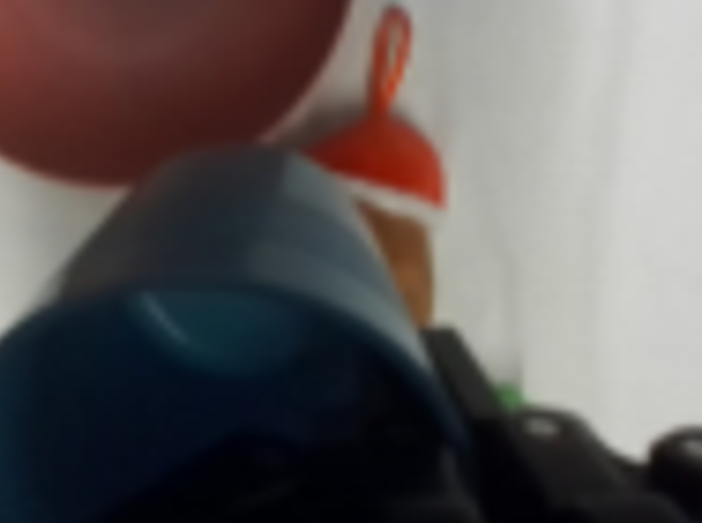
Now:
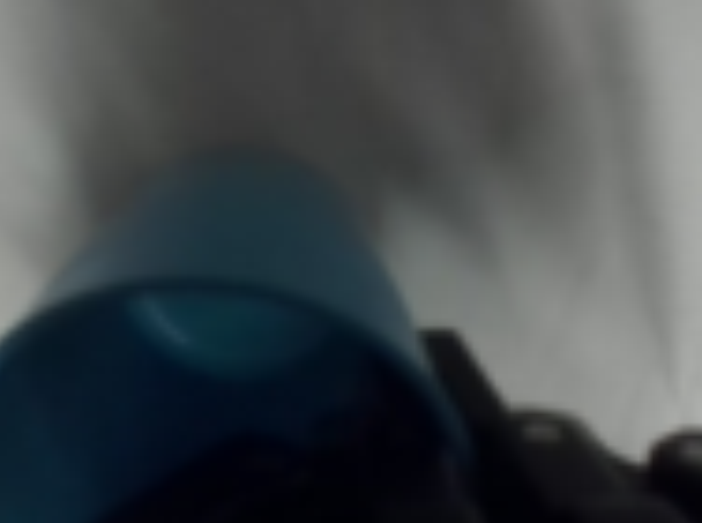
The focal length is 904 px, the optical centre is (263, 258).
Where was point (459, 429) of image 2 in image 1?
on the gripper
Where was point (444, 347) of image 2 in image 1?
on the gripper
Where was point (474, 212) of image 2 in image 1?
out of view
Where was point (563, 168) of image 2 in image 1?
out of view
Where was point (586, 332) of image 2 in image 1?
out of view
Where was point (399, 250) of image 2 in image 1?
out of view
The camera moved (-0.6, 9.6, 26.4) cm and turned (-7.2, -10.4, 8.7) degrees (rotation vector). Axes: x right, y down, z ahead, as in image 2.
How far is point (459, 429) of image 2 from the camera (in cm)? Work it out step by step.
Same point in image 1: it moves with the camera, so can't triangulate
Estimated depth ≈ 11.9 cm
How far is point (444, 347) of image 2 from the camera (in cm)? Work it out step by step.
Same point in image 1: it moves with the camera, so can't triangulate
Estimated depth ≈ 14.8 cm
